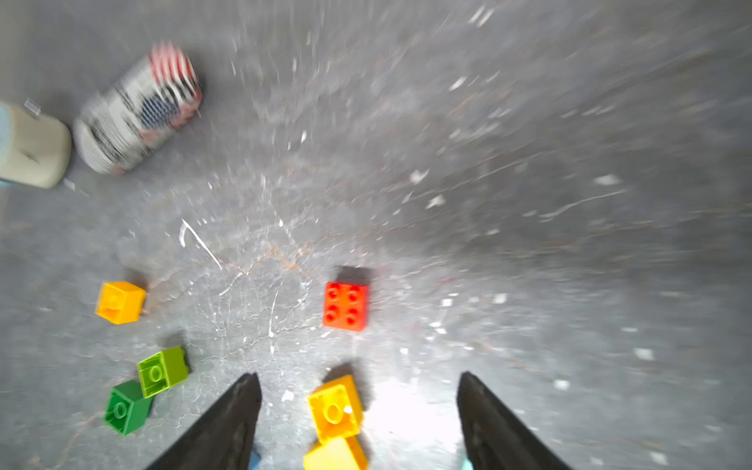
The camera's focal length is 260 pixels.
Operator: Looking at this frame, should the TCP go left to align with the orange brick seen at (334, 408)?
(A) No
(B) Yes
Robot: B
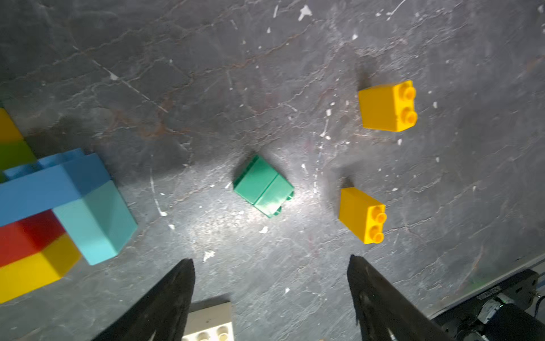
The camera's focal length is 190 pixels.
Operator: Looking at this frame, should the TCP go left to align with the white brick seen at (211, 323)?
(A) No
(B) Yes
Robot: B
